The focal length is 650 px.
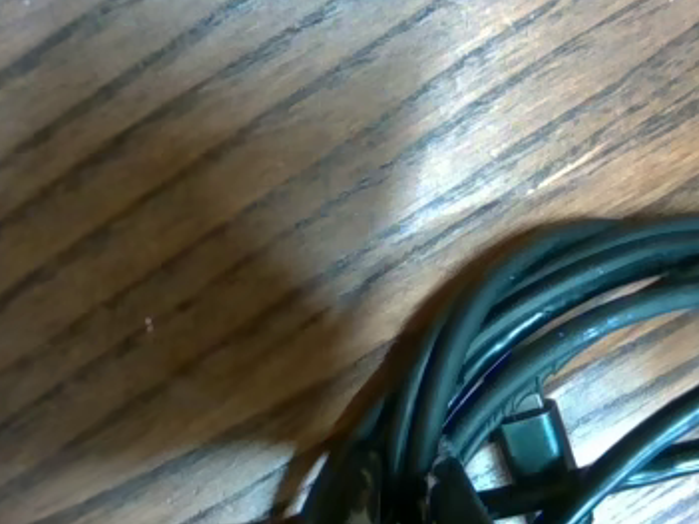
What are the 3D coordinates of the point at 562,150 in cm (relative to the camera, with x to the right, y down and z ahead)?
(3.3, -1.8, 9.9)

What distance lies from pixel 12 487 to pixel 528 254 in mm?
83

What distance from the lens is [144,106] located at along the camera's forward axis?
88 mm

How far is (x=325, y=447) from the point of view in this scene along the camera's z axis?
0.105 metres

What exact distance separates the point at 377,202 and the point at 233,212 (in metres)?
0.021

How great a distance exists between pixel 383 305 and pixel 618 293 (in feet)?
0.133

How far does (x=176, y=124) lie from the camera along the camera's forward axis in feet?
0.291

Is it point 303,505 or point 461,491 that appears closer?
point 461,491

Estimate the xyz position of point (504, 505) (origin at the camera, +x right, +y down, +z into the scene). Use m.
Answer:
(0.026, 0.040, 0.105)

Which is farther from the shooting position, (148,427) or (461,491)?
(148,427)

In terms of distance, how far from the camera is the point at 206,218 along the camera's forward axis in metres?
0.093

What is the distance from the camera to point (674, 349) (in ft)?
0.365

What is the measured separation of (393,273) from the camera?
0.099 meters

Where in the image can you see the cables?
(676,277)

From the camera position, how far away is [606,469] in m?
0.103

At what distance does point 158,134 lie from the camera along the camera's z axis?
8.9 cm

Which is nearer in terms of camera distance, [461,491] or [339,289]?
[461,491]
